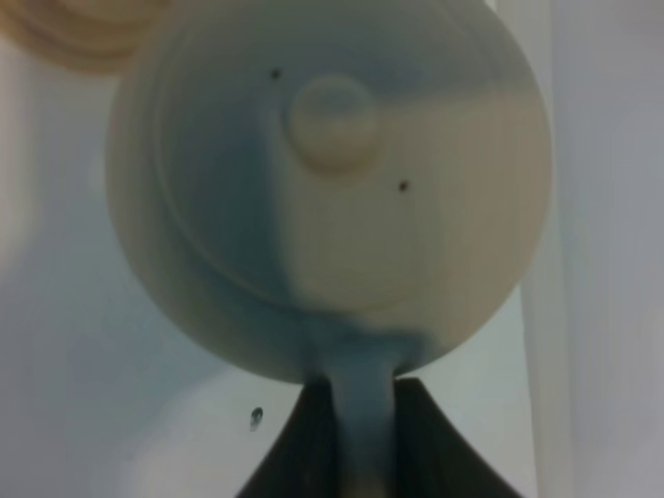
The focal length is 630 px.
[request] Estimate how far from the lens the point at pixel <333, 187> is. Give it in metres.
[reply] 0.162m
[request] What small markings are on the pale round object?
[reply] Two dark dots
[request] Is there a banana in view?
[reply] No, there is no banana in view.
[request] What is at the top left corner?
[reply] A round brown object, partly visible
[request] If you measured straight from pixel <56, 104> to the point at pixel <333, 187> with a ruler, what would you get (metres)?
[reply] 0.083m
